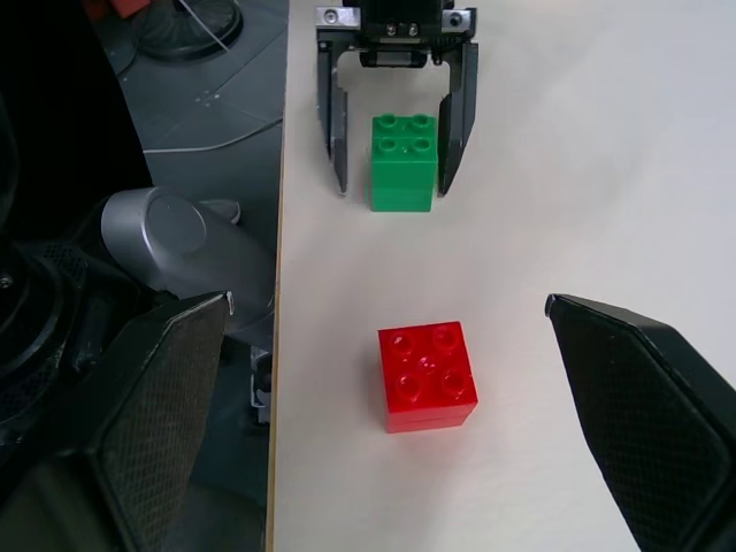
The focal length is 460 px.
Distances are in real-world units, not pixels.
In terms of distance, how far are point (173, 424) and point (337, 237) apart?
172mm

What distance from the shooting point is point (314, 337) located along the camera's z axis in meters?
0.206

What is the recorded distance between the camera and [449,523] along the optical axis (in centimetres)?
16.7

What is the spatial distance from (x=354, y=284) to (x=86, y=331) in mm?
184

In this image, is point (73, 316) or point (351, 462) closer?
point (351, 462)

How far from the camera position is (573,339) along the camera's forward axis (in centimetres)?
9.0

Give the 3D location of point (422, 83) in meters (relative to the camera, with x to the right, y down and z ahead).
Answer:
(0.038, -0.120, 0.283)

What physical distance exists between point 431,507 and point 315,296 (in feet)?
0.338

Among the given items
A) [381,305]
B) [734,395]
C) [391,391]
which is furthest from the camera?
[381,305]

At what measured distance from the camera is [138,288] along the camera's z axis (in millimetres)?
350

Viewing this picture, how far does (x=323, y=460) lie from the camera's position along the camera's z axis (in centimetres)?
17.9

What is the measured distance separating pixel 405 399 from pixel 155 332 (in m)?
0.100

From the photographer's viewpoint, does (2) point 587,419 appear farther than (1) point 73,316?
No

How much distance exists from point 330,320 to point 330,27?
0.139 m

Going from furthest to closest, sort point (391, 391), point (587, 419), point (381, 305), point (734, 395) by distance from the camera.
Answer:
1. point (381, 305)
2. point (391, 391)
3. point (587, 419)
4. point (734, 395)

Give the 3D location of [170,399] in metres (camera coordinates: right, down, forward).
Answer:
(-0.029, 0.019, 0.070)

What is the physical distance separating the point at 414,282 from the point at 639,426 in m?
0.154

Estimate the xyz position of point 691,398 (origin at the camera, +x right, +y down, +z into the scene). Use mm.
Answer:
(45, 17, 61)

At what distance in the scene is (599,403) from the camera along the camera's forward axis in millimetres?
81

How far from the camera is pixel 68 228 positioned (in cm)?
35.5

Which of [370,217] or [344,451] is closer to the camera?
[344,451]

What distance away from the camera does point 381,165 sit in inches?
8.15

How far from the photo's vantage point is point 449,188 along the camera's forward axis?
0.778 ft
